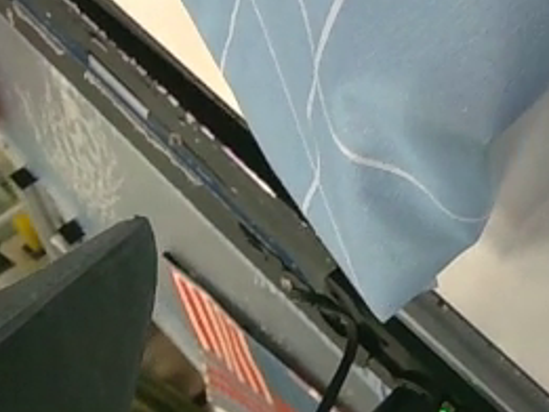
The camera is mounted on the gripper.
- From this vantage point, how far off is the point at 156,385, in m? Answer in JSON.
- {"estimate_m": 1.188}
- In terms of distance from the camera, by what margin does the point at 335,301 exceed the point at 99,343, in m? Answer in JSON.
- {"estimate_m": 0.373}
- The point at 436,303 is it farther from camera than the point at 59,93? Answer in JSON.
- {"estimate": false}
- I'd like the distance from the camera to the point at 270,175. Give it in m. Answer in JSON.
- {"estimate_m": 0.472}
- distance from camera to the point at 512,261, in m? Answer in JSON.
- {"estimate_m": 0.324}
